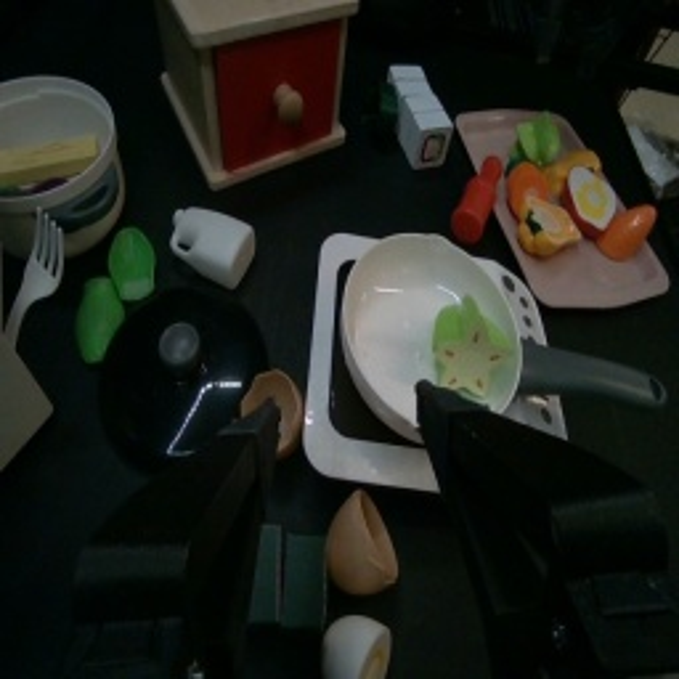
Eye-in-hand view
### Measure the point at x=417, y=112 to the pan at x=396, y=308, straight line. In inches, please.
8.4

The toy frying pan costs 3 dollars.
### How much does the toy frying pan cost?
The toy frying pan costs 3 dollars.

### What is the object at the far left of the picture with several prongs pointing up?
It is a white toy fork.

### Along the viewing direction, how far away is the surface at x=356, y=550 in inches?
9.4

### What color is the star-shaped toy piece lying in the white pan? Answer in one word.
Green

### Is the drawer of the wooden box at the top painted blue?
No, it's red.

